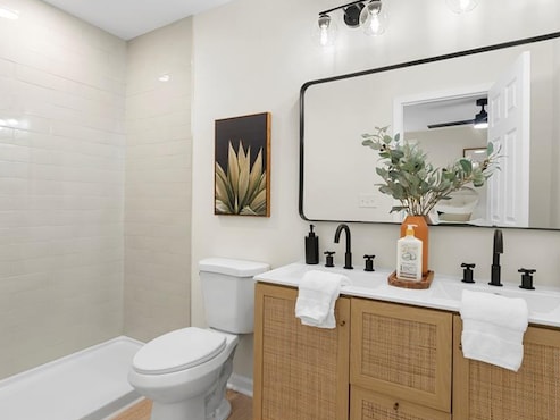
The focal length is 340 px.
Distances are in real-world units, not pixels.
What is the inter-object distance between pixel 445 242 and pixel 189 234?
5.52ft

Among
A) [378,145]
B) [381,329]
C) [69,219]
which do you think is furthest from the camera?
[69,219]

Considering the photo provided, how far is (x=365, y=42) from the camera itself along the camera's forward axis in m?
1.78

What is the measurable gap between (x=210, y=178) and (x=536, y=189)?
1828mm

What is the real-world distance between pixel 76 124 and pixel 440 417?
2.82 metres

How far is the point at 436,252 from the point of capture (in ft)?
5.28

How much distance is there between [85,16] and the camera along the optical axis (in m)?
2.45

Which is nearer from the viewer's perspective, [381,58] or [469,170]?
[469,170]

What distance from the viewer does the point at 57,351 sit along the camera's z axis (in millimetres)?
2419

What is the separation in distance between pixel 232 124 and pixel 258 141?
9.6 inches

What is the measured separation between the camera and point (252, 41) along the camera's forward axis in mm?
2139

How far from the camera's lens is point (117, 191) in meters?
2.81

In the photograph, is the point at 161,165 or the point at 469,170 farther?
the point at 161,165

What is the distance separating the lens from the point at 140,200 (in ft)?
9.00

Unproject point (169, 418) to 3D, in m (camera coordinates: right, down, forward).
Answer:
(-0.53, 0.99, 1.63)

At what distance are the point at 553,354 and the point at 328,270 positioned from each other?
3.06 feet

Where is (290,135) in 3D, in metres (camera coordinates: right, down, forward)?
(0.06, -0.45, 2.02)

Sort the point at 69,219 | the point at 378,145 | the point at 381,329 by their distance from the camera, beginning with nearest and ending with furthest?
the point at 381,329, the point at 378,145, the point at 69,219

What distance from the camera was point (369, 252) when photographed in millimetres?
1773

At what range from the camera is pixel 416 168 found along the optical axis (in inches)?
57.7

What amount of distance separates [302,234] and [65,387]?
1.82 metres

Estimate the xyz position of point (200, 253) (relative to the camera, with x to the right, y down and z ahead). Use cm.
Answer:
(-56, 31, 240)

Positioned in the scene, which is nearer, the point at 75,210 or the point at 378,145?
the point at 378,145
